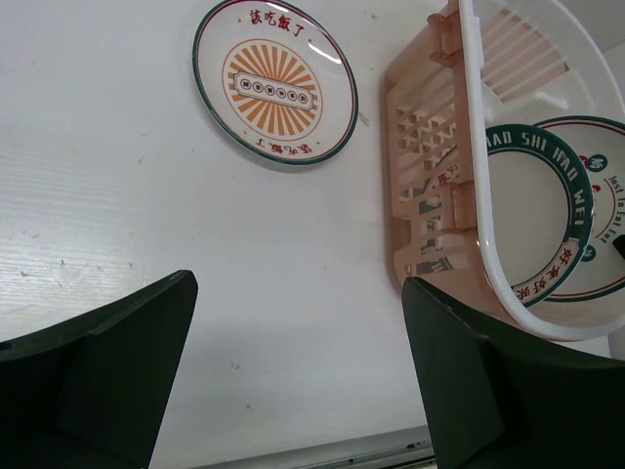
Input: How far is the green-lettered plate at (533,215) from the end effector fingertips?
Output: approx. 319mm
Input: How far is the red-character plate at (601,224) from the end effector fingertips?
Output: approx. 382mm
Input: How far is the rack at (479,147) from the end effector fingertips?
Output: approx. 261mm
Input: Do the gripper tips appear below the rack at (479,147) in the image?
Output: yes
